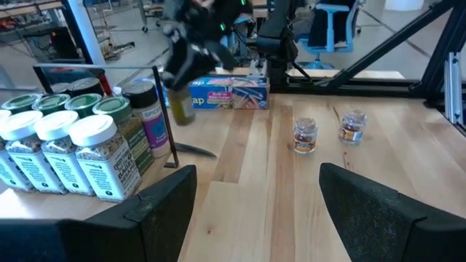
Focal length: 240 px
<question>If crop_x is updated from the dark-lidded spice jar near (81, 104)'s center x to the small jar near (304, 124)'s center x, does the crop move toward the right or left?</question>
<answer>right</answer>
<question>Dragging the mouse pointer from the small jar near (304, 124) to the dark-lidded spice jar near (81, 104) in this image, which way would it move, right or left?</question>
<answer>left</answer>
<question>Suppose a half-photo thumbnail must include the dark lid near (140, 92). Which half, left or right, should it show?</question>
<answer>left</answer>
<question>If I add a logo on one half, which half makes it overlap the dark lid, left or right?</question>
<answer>left</answer>
